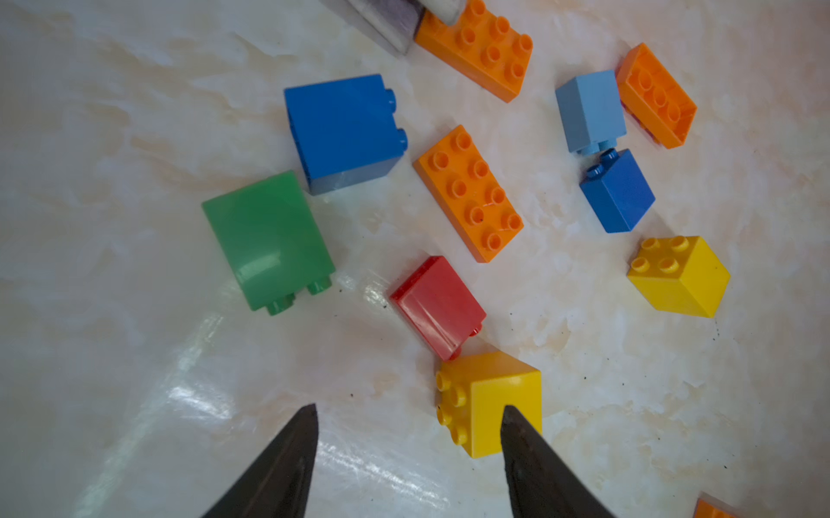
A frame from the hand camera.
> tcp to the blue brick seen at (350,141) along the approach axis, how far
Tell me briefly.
57 millimeters from the fingertips.
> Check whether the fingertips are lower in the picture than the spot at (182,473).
No.
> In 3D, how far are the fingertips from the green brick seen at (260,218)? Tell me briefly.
Estimated at 81 millimeters.
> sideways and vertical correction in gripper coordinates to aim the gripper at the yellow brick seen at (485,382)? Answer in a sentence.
Move the gripper 35 millimeters right and 22 millimeters down.
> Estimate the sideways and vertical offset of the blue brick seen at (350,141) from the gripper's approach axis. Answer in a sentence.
The alignment correction needed for the blue brick seen at (350,141) in the gripper's own frame is 23 millimeters left and 74 millimeters up.
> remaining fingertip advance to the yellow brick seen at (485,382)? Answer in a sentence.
That'd be 32 millimeters.
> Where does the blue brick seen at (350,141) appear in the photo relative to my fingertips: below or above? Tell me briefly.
The blue brick seen at (350,141) appears above the fingertips in the photo.
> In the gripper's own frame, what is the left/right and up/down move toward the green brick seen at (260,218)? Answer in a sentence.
The alignment correction needed for the green brick seen at (260,218) in the gripper's own frame is 52 millimeters left and 52 millimeters up.
